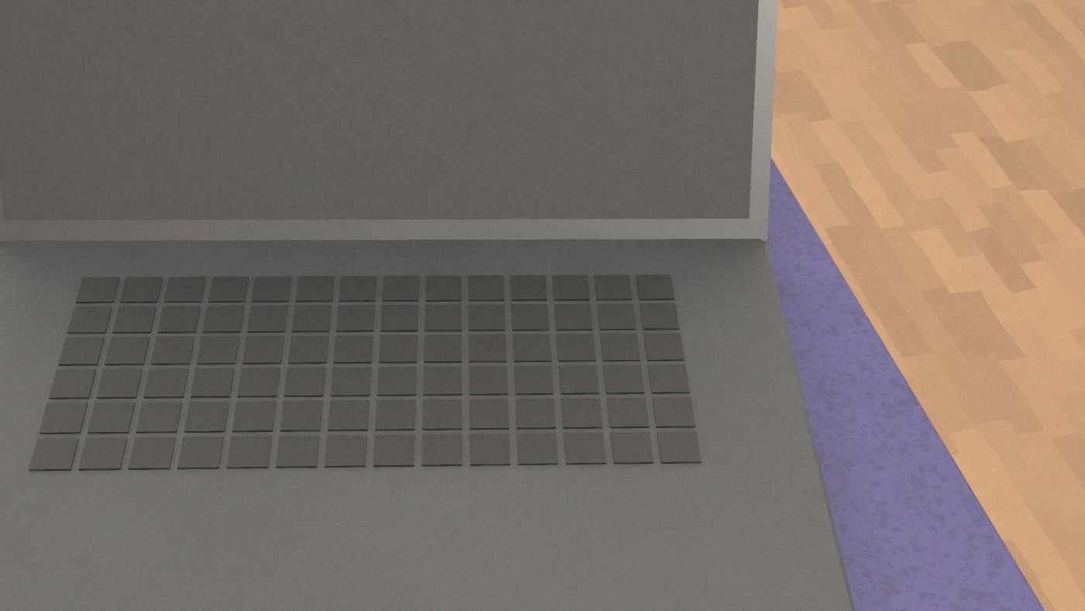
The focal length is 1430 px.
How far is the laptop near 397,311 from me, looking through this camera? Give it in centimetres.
62.7 centimetres
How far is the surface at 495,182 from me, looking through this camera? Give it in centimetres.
65.8 centimetres
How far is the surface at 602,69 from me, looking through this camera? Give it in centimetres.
64.9 centimetres
